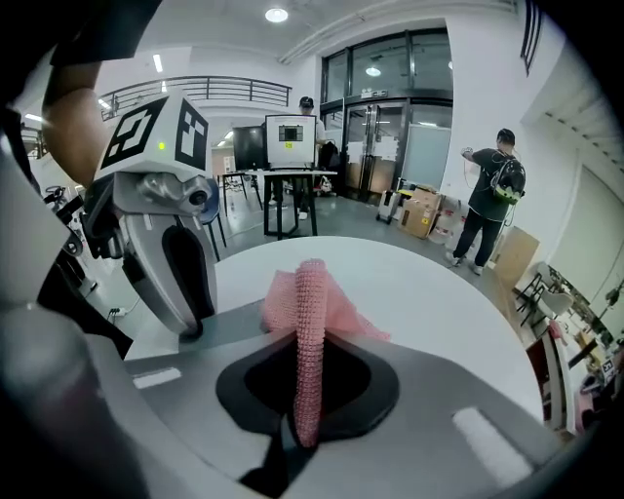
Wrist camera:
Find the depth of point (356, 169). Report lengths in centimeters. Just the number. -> 362.2
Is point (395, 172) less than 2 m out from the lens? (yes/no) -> No.
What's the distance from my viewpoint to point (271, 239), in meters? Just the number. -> 1.789
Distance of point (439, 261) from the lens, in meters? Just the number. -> 1.546
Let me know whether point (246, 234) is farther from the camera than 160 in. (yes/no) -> No.
